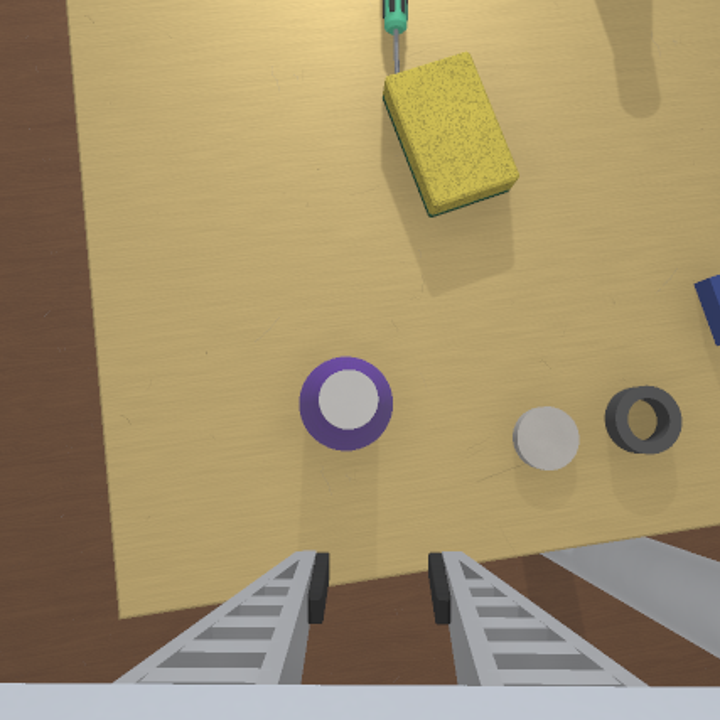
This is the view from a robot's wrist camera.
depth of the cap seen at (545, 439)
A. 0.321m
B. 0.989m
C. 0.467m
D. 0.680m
C
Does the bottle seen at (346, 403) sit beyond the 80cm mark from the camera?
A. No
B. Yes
A
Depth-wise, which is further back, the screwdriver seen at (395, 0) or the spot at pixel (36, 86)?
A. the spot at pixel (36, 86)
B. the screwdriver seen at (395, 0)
A
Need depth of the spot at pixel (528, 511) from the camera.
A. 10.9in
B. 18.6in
B
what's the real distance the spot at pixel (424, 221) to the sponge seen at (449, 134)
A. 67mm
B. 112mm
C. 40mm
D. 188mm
A
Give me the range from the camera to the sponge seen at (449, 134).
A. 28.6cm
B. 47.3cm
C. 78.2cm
B
